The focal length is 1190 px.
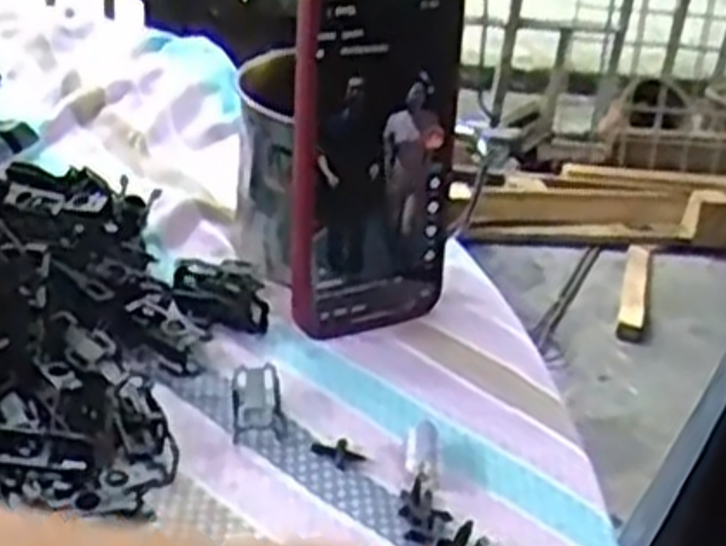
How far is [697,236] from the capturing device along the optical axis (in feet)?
8.544

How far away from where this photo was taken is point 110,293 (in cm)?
49.9

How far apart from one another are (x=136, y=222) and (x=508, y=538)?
9.36 inches

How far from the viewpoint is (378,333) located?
53.9cm

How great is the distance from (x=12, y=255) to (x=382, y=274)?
6.58 inches

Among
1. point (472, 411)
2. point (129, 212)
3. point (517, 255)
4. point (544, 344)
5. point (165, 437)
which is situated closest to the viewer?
point (165, 437)

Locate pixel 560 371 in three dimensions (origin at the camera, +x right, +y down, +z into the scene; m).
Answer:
(0.354, 0.178, 2.138)

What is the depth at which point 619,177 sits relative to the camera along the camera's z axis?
280.1 centimetres

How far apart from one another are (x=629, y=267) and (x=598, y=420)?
0.582 m

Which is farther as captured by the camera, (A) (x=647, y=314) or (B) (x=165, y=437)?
(A) (x=647, y=314)

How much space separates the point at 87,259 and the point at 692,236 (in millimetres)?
2256

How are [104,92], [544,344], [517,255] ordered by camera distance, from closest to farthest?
1. [104,92]
2. [544,344]
3. [517,255]

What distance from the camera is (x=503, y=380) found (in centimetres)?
52.1

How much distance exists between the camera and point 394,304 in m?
0.554

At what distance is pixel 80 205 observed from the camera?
0.524 meters

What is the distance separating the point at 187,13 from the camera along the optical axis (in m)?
2.689

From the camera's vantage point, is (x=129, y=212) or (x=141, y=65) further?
(x=141, y=65)

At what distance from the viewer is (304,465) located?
1.485 feet

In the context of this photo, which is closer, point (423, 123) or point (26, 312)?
point (26, 312)

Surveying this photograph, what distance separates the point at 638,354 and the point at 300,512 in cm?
188.6

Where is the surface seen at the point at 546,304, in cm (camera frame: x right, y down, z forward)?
(36.8, 6.3, 239.2)

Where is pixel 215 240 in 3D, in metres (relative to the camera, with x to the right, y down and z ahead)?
(-0.075, -0.017, 0.599)

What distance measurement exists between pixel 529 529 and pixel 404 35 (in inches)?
8.36
